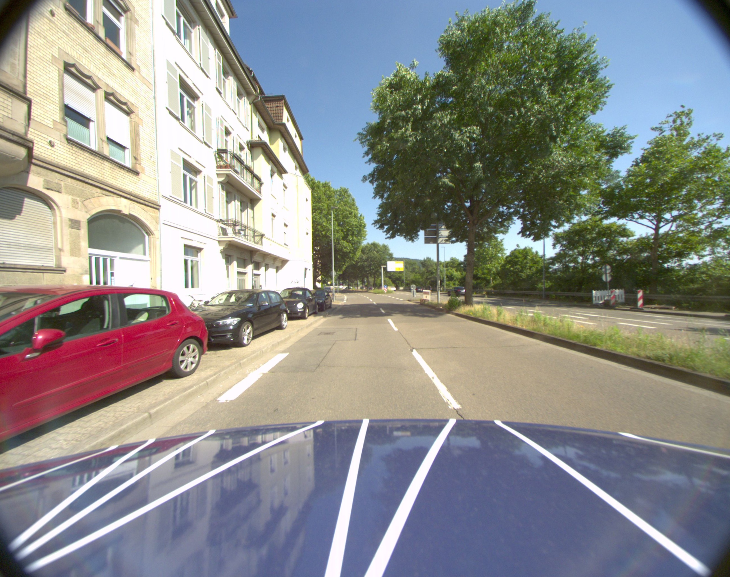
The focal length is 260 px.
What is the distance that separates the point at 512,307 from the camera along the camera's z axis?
1994 cm

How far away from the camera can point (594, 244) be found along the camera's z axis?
26.1m

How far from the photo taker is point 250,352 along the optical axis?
6510mm

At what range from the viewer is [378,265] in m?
68.6

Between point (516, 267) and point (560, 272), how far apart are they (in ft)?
16.7

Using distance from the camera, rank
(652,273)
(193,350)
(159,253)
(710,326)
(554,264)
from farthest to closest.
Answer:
1. (554,264)
2. (652,273)
3. (710,326)
4. (159,253)
5. (193,350)

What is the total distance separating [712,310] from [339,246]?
138ft

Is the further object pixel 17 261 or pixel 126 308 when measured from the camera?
pixel 17 261

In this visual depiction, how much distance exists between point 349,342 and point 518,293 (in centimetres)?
3225

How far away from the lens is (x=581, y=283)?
967 inches

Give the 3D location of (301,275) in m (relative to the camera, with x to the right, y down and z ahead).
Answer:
(-6.12, -1.50, 24.08)

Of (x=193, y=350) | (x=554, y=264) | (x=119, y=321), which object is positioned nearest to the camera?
(x=119, y=321)

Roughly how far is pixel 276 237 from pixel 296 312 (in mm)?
10742

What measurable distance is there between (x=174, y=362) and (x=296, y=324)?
7135 millimetres

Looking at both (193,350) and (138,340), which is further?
(193,350)

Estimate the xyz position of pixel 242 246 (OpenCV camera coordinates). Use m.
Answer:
(-6.97, -2.55, 14.44)

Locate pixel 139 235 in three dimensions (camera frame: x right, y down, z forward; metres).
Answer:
(-7.99, -1.96, 9.02)

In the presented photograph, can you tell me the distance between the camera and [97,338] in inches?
117

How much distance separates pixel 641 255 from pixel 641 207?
435 centimetres

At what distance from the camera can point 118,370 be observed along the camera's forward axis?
10.1 ft

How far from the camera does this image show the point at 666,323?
444 inches

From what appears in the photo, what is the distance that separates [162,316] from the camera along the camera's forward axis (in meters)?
3.96

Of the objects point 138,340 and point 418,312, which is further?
point 418,312
